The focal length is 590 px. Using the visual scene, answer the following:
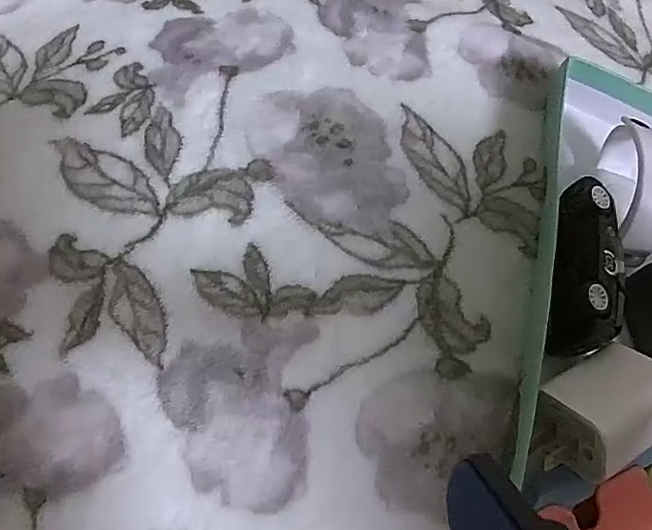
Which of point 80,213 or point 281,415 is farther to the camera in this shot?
point 80,213

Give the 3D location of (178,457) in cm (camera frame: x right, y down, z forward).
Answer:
(-4.9, 6.6, 18.9)

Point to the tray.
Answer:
[543, 253]

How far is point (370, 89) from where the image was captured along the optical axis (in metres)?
0.266

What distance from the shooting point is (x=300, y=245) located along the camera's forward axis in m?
0.228

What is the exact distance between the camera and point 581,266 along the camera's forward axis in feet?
0.682

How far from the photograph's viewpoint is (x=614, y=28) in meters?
0.321

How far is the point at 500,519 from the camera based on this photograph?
9.4cm

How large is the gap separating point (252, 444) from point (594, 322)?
13.0 cm

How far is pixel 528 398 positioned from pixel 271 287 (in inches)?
4.03

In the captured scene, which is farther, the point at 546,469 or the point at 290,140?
the point at 290,140

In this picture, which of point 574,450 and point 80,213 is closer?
point 574,450

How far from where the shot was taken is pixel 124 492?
0.180 m

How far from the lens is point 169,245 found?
220mm

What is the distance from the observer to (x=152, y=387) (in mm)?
197

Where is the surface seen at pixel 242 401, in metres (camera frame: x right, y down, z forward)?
(-0.029, 0.048, 0.200)

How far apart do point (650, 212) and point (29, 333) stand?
0.814 feet

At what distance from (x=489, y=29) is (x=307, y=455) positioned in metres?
0.237
